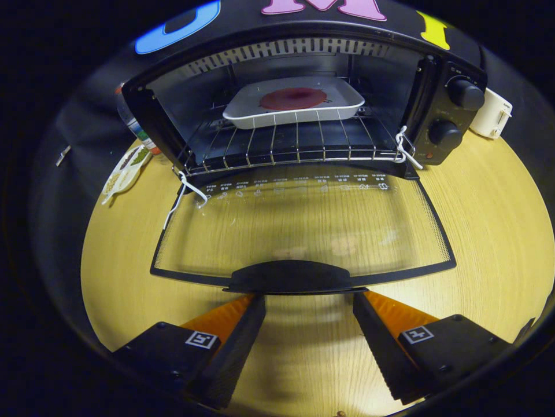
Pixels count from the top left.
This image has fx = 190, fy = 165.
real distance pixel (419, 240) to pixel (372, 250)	5.4 cm
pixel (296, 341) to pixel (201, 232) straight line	14.9 cm
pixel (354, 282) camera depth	12.1 cm
